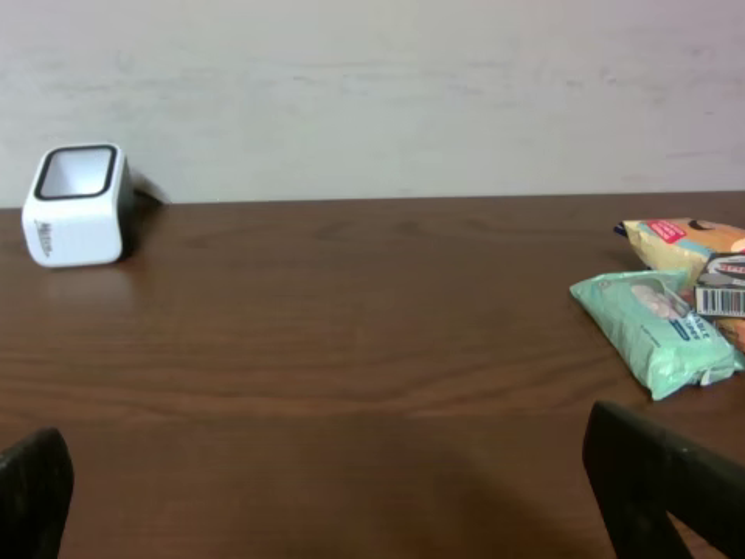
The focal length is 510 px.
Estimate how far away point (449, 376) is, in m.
0.35
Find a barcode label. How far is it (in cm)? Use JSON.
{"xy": [719, 302], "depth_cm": 32.8}
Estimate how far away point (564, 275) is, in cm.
45.4
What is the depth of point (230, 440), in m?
0.30
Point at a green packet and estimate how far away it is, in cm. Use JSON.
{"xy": [675, 350], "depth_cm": 32.1}
